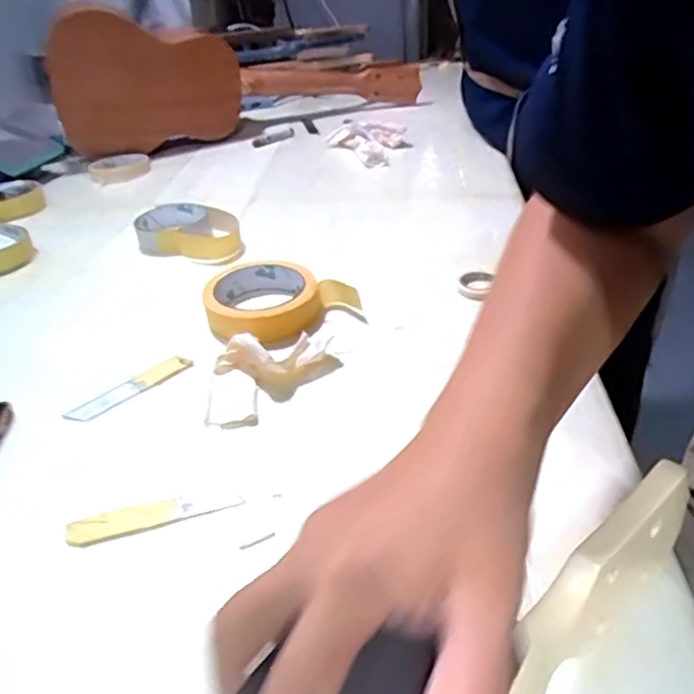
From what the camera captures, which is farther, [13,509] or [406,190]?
[406,190]

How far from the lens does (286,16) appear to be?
4.445 ft

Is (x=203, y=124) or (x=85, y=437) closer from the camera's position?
(x=85, y=437)

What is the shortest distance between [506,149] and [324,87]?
0.363 m

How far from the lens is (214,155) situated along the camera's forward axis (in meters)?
0.948

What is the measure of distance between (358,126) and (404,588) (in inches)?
33.53

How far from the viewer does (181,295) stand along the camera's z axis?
64.8 centimetres

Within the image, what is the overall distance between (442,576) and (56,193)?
83.6 centimetres

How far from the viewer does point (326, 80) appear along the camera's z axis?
1.054 metres

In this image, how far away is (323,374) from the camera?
0.490 metres

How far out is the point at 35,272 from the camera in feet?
2.191

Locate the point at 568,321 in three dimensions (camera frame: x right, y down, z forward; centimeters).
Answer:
(9.6, -1.1, 27.6)

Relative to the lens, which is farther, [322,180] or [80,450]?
[322,180]

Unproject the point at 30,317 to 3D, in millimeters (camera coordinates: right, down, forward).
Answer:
(-290, -27, 583)

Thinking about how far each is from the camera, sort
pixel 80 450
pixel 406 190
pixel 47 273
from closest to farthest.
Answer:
pixel 80 450
pixel 47 273
pixel 406 190

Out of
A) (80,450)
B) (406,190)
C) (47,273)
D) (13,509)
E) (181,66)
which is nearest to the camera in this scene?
(13,509)

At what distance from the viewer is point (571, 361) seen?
10.52 inches

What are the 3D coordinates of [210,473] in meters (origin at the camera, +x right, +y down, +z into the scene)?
(-0.088, 0.081, 0.409)

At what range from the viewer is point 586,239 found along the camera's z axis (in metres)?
0.301

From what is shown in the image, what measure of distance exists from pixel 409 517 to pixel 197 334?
44.4 centimetres

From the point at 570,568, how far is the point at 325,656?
12.4cm

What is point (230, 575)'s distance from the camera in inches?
13.83

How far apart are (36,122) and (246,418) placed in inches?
32.45
